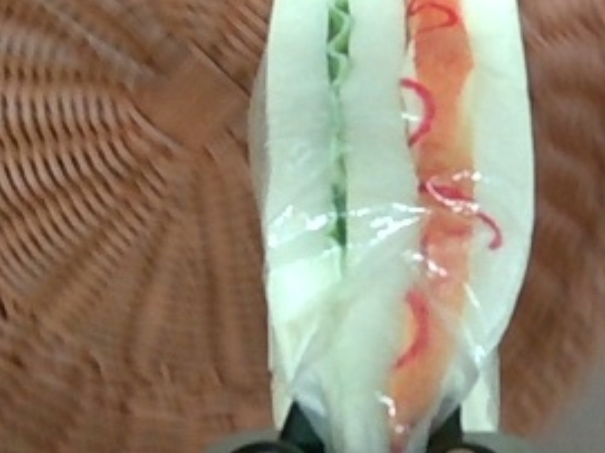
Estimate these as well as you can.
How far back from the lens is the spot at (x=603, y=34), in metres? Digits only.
0.234
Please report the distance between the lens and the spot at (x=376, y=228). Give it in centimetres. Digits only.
14.5
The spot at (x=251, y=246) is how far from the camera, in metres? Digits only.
0.313
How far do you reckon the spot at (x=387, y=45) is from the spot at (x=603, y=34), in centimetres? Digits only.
10.3
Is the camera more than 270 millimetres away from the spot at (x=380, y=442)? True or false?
False
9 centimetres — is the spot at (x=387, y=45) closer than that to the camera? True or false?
False
